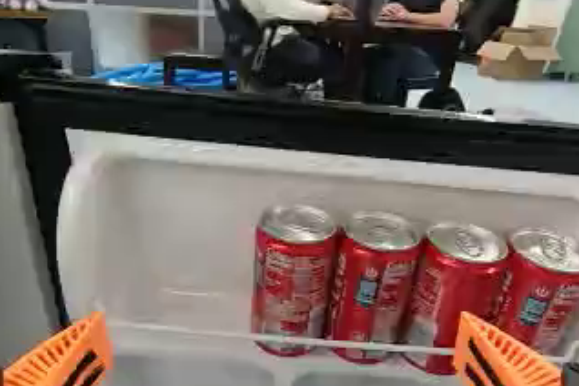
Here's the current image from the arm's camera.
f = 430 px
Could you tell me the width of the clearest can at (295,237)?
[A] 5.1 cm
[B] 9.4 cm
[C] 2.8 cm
[A] 5.1 cm
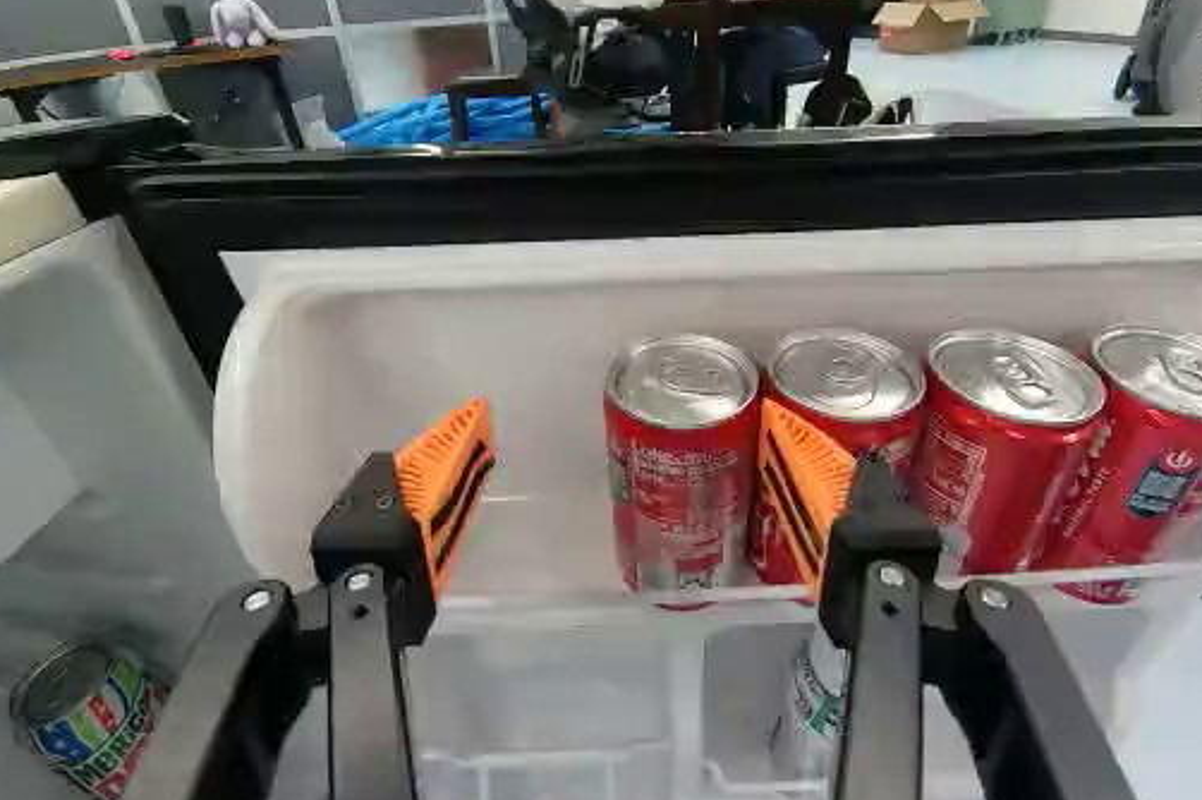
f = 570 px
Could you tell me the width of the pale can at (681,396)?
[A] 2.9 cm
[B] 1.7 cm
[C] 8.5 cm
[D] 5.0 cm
[D] 5.0 cm
